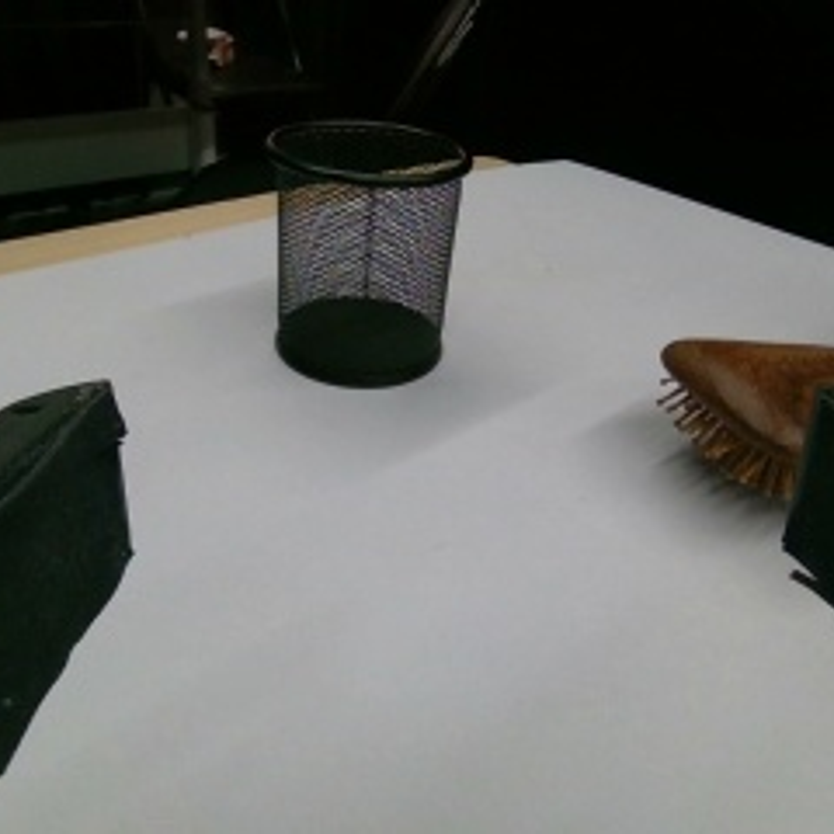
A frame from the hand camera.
(1) Compute the norm of the vector from the brush seen at 738,401 to the cup seen at 390,244. No need to be exact. Say it as you would aloud.
Solution: Fifteen centimetres.
(2) Grasp planning: width of the cup? No need to be exact. Say it as you would aloud.
Solution: Seven centimetres.
(3) What's the z-distance of the cup from the camera? No need to be exact. Say it as you would aloud.
Solution: Thirty-one centimetres.
(4) how long the cup is? No need to be exact. Say it as you would aloud.
Solution: Thirteen centimetres.
(5) Give the depth of the brush relative to the camera. No need to be exact. Say it as you would aloud.
Solution: Twenty-nine centimetres.
